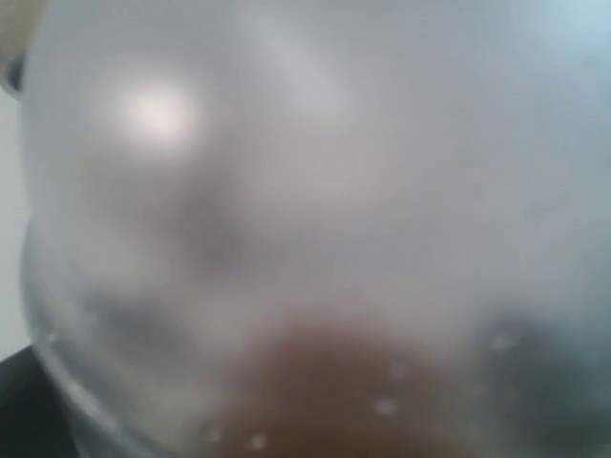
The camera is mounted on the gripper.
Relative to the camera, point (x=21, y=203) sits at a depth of 0.315 meters.
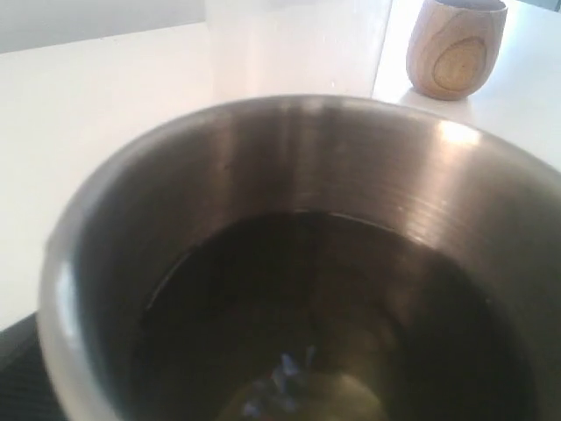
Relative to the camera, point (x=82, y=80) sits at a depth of 0.383 meters.
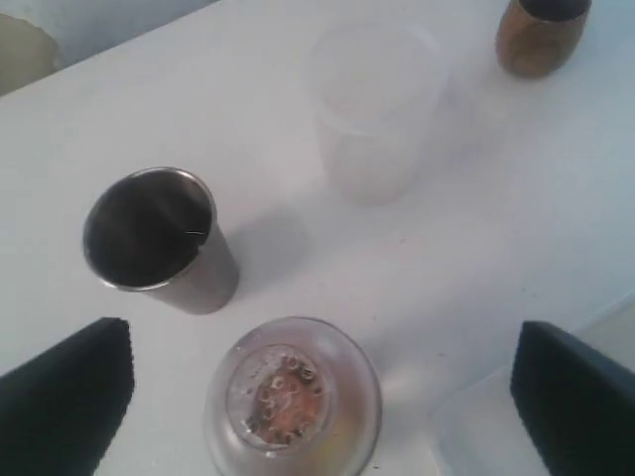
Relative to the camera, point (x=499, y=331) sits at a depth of 0.395 meters.
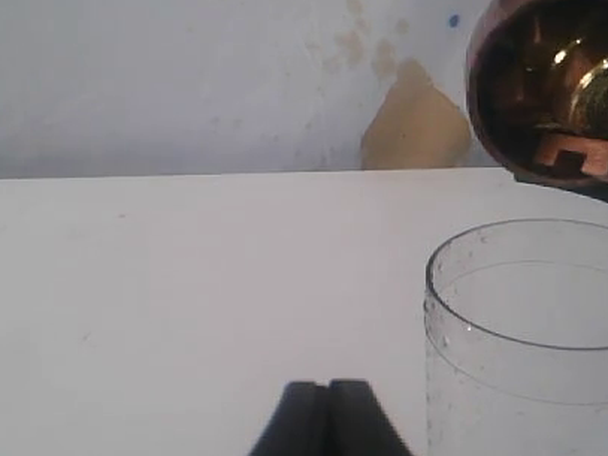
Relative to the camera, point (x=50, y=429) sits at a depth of 0.408 meters.
